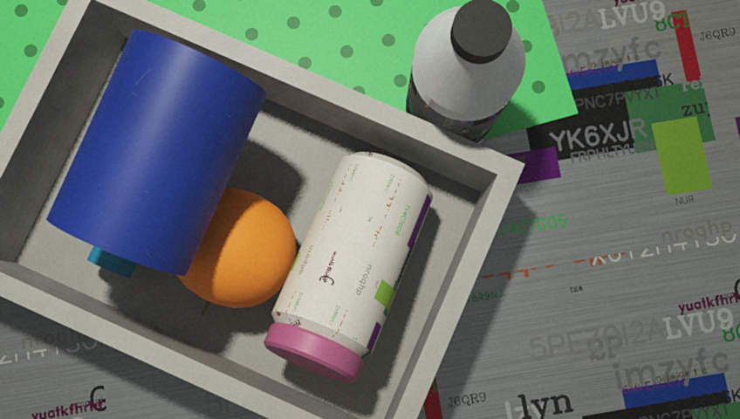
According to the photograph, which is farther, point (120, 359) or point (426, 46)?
point (120, 359)

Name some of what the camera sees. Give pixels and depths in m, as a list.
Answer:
- bottle [466, 69]: 0.423 m

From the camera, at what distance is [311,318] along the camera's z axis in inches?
18.25

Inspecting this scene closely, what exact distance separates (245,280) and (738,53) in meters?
0.385

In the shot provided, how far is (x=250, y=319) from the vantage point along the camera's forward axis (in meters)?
0.548

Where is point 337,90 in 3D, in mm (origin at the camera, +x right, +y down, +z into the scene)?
(-20, -73, 494)

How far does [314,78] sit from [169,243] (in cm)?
14.3

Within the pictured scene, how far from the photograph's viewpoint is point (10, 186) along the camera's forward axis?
1.650 ft

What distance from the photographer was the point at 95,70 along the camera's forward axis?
54.9 cm

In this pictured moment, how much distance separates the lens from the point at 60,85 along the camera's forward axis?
0.510m

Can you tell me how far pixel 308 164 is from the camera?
0.561 metres

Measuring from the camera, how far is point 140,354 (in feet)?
1.555

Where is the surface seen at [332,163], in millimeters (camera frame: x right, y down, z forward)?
(-26, -32, 562)

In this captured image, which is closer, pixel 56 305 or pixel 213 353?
pixel 56 305

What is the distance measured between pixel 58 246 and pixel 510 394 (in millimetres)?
327

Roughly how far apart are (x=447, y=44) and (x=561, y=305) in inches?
8.68

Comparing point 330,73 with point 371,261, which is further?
point 330,73

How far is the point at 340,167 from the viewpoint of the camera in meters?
0.510
